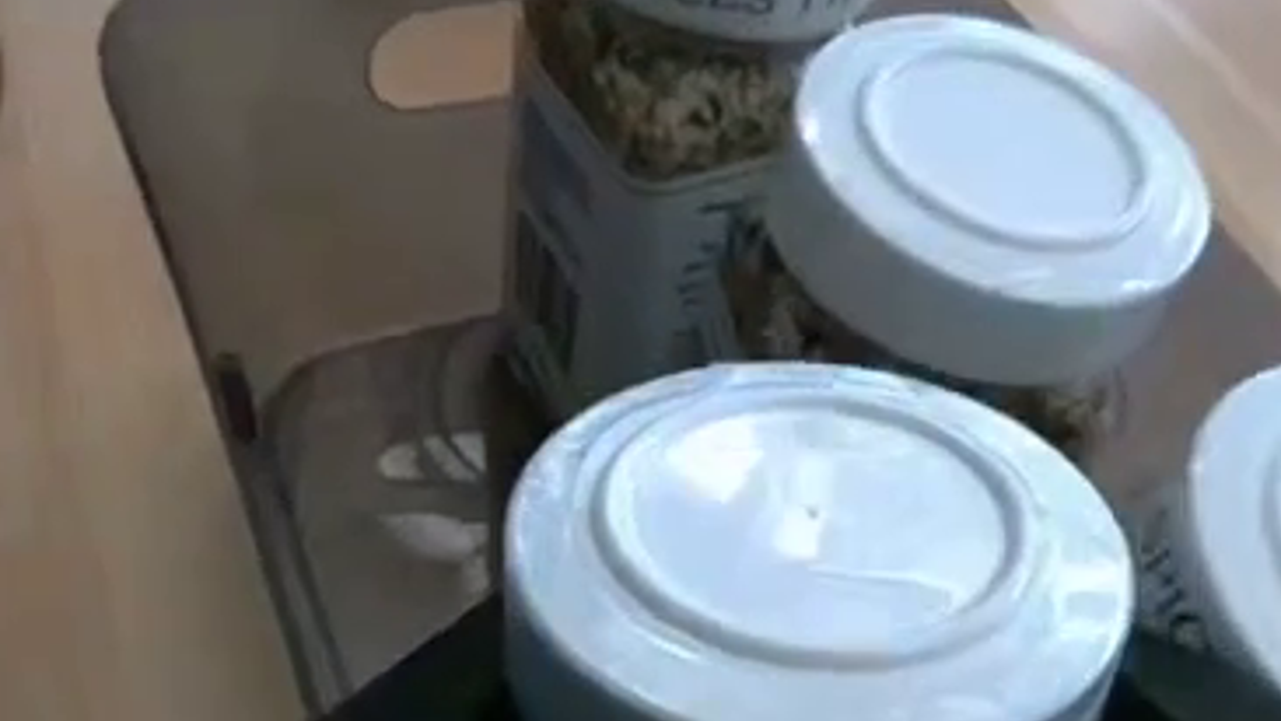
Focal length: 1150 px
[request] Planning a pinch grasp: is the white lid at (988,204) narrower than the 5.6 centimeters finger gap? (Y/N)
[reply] Y
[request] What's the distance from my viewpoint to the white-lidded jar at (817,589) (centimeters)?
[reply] Its depth is about 7.7 centimeters.
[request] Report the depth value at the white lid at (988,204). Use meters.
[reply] Maybe 0.112 meters.
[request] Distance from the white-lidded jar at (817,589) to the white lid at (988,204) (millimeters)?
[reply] Close to 53 millimeters.
